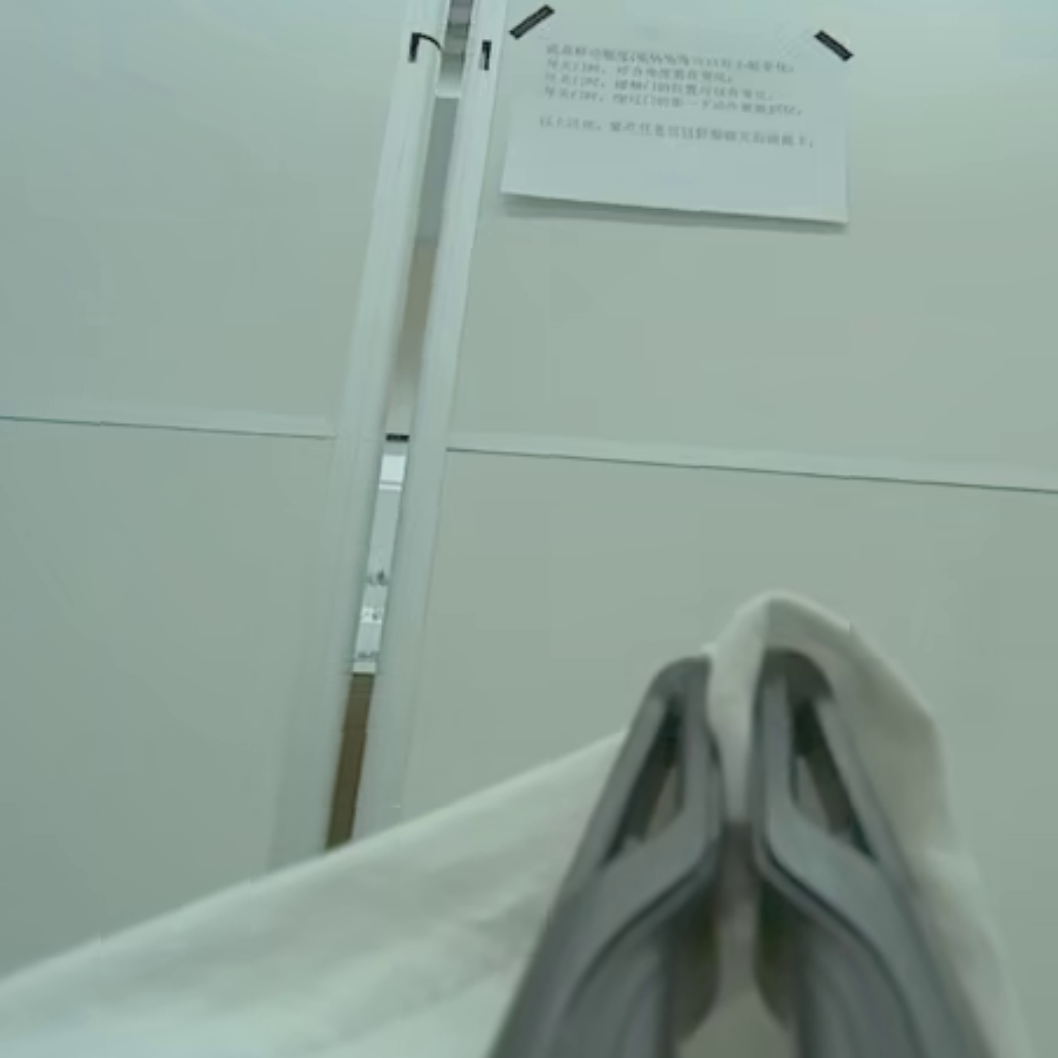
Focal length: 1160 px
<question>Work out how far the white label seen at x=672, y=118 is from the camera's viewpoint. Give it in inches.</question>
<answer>Depth: 40.3 in.</answer>
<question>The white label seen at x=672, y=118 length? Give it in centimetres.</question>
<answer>close to 29.8 cm</answer>
